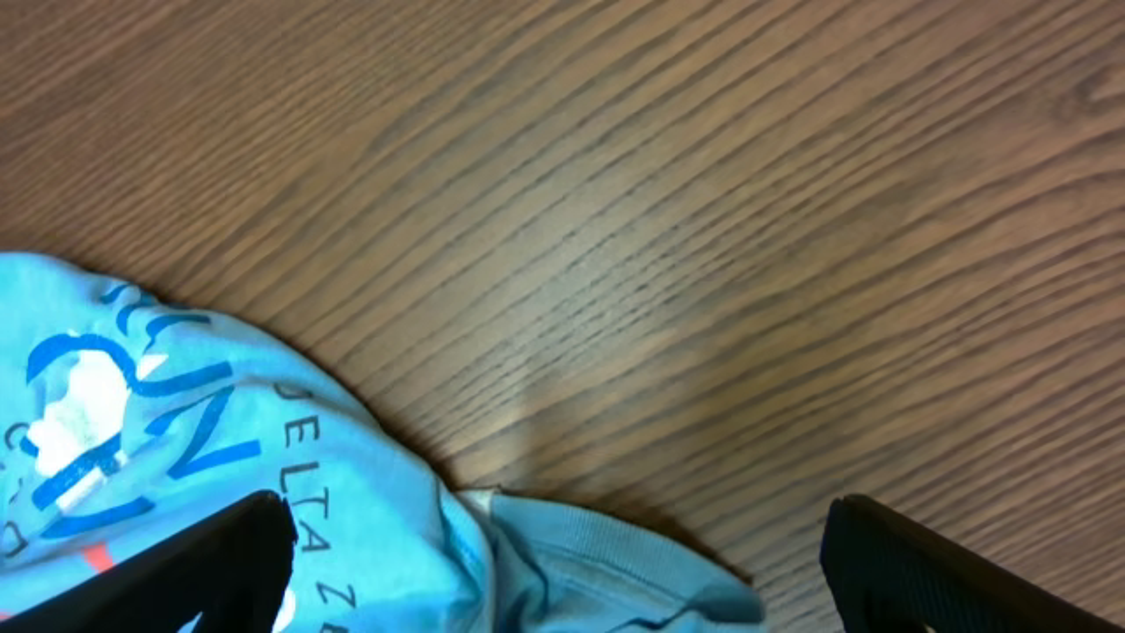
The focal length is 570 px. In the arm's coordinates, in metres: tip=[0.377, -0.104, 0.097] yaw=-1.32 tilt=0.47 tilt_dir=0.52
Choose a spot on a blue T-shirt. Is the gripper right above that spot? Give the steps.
Blue T-shirt: pixel (169, 414)
Spot straight below the gripper: (598, 422)
Error right in the image ≈ -0.144 m
Error up in the image ≈ 0.002 m
Image right, in the arm's axes = (cos(yaw), sin(yaw)) = (cos(-1.32), sin(-1.32)) = (0.248, -0.969)
Image up, in the arm's axes = (-sin(yaw), cos(yaw)) = (0.969, 0.248)
Move = error right × image right + error up × image up = -0.144 × (0.248, -0.969) + 0.002 × (0.969, 0.248) = (-0.034, 0.140) m
New position = tip + move = (0.377, -0.104) + (-0.034, 0.140) = (0.343, 0.036) m
Length of the move = √((-0.034)² + 0.140²) = 0.144 m
Lined up (within 0.02 m)? 0.144 ≥ 0.02, so no
